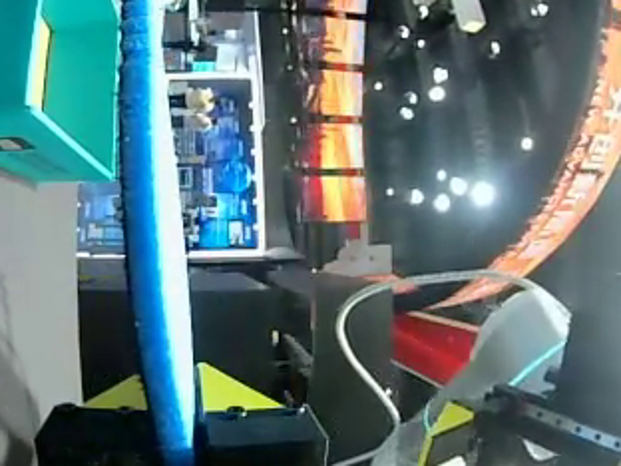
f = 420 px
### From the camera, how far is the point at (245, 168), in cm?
about 610 centimetres

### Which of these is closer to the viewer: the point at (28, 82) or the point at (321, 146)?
the point at (28, 82)

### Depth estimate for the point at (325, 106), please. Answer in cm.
about 641 centimetres

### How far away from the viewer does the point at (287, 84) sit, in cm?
about 623 centimetres

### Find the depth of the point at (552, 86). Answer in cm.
about 395 centimetres

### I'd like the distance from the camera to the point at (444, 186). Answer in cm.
about 559 centimetres

